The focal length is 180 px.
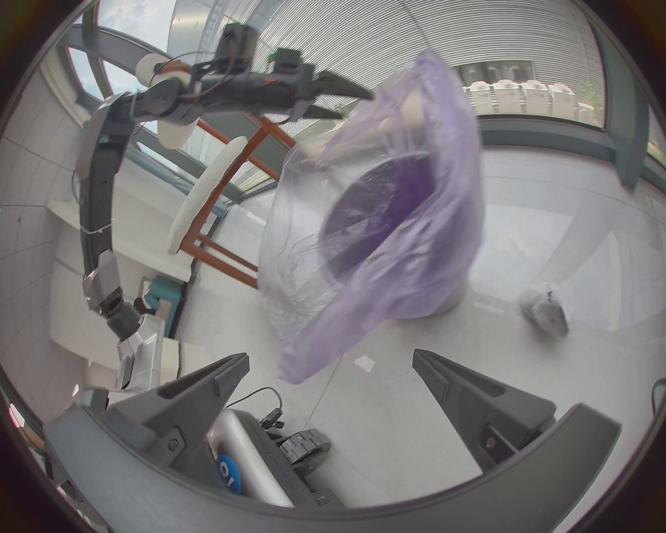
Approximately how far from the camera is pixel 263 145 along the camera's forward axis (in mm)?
855

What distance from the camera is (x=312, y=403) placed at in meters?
0.415

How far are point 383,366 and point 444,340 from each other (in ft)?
0.453

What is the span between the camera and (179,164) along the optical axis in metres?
1.561

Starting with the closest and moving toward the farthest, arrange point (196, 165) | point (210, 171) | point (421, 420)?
1. point (421, 420)
2. point (210, 171)
3. point (196, 165)

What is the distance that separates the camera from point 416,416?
0.863 ft

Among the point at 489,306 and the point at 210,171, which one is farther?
the point at 210,171

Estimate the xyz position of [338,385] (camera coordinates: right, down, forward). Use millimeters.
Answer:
(17, 287, 395)

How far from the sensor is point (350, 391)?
0.370m

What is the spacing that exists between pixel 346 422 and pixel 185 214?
0.583 m

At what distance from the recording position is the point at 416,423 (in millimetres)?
256

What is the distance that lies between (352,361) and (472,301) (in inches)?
11.53

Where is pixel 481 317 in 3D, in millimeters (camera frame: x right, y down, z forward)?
(275, 92, 264)

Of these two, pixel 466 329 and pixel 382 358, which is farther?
pixel 382 358

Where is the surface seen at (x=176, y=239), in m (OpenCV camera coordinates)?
(-0.335, -0.059, 0.312)

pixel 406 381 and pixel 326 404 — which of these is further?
pixel 326 404

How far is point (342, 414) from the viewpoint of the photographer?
0.354 m

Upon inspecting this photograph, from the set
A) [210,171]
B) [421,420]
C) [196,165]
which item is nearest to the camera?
[421,420]

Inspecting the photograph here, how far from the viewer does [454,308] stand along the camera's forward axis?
30.3 centimetres

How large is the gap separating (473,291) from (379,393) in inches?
11.10

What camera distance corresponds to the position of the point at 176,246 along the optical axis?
32.1 cm

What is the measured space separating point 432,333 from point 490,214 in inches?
11.56

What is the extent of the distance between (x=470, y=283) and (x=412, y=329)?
0.150 meters
